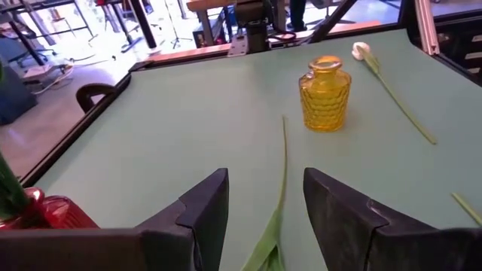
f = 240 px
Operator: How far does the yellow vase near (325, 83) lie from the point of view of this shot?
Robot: 331 millimeters
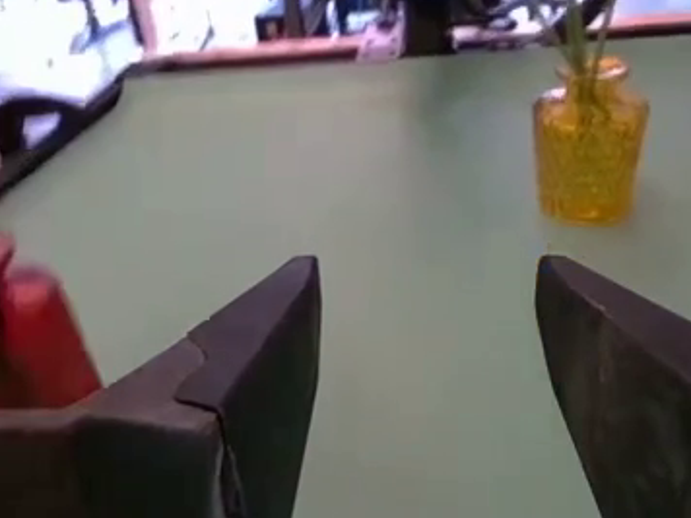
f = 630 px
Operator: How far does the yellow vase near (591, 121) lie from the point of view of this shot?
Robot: 387 millimeters
